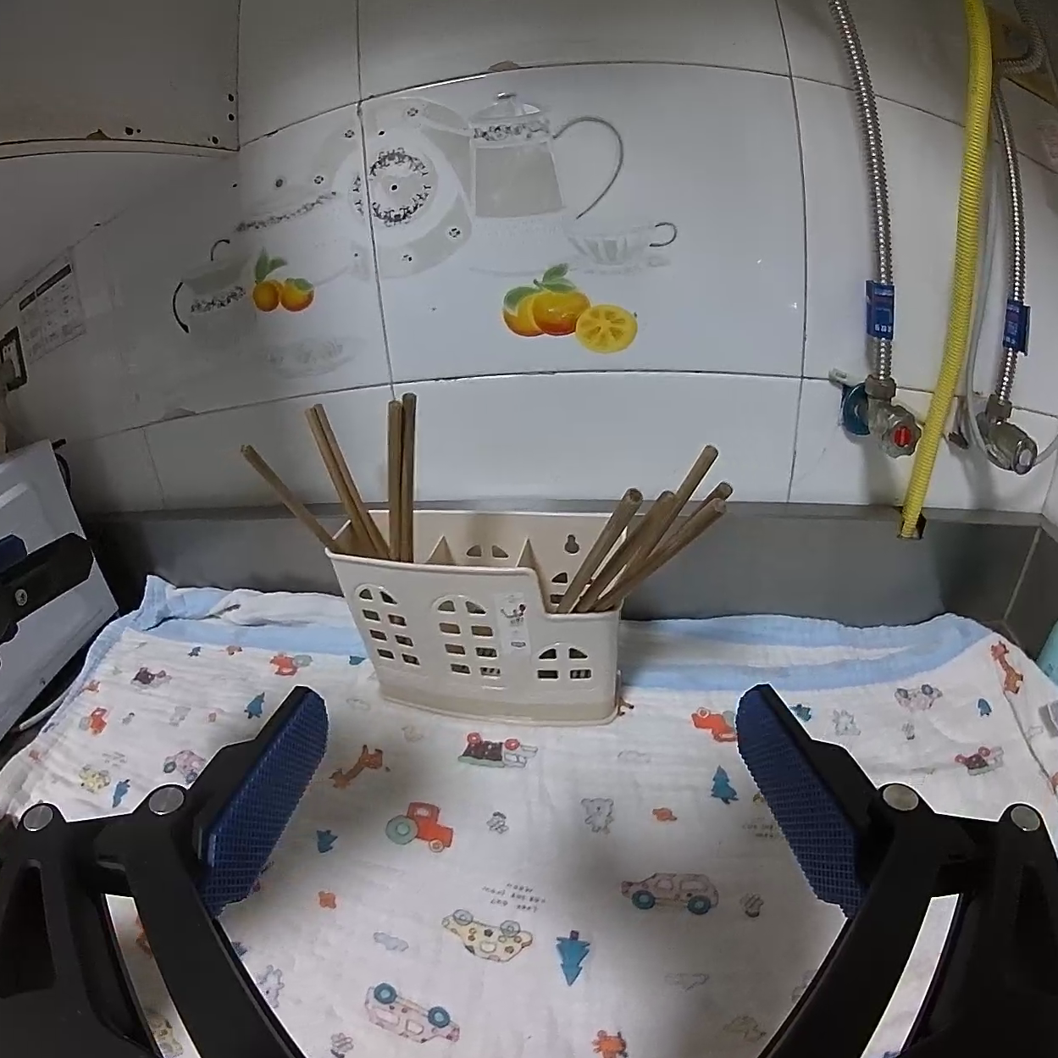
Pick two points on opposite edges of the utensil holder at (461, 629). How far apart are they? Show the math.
Real span ≈ 15.3 cm
Opposite edges: (471, 716), (475, 512)
Span in pixels = √((475 - 471)² + (716 - 512)²) = 204 px
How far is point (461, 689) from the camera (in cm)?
37.1
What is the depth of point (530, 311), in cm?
36.5
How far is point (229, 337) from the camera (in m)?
0.403
